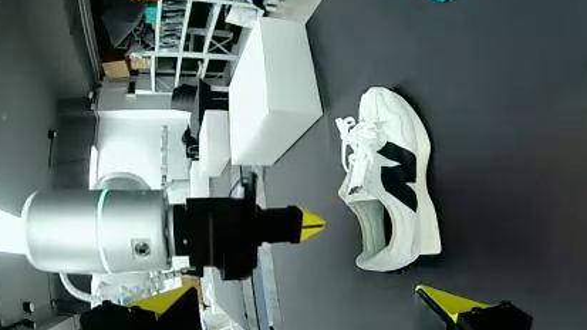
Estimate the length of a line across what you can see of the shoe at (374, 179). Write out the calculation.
Real size ≈ 12.1 cm
Endpoints: (343, 183), (425, 174)
Size in pixels = √((425 - 343)² + (183 - 174)²) = 82 px
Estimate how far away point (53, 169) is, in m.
3.703
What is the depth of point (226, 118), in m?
1.725
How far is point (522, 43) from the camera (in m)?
0.263
